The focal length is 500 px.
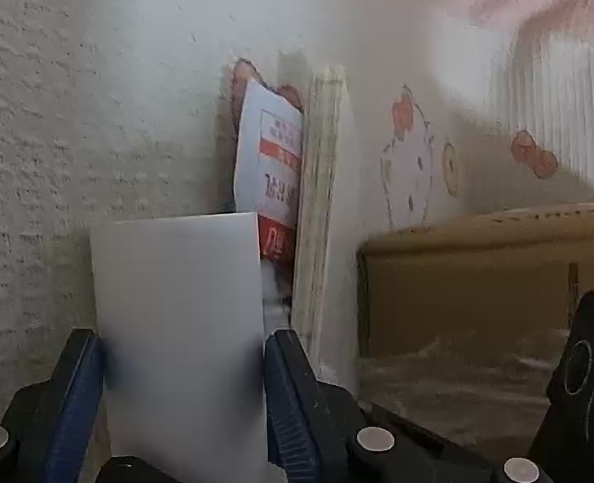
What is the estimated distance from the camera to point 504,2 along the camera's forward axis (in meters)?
0.493

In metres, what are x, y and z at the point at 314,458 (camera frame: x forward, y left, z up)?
(0.081, -0.004, -0.037)

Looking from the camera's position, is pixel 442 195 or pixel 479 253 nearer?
pixel 479 253

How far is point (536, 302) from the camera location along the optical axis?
0.233 metres

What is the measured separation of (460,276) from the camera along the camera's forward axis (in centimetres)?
25.7

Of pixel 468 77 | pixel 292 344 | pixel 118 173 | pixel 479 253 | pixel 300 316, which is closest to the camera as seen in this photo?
pixel 292 344

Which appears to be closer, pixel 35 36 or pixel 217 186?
pixel 35 36

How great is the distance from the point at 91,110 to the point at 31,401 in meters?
0.081

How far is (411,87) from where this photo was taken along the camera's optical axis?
15.26 inches

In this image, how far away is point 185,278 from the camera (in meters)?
0.108

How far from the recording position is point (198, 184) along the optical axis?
0.165m

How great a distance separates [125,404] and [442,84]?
460 millimetres

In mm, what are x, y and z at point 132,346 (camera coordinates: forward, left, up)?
(107, 36, -24)

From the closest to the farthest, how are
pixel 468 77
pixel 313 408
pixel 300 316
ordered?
pixel 313 408 < pixel 300 316 < pixel 468 77

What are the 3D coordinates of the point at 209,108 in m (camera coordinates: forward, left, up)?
(0.173, 0.030, 0.047)

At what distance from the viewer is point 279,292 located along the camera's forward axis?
0.179 meters

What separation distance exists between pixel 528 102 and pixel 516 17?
0.099 meters

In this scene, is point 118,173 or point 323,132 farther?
point 323,132

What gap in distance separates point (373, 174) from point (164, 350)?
0.722 feet

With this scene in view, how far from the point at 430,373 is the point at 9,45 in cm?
24.6

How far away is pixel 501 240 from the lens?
0.247 meters

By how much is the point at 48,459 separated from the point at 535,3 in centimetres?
60.4

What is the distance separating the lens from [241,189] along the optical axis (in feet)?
0.552
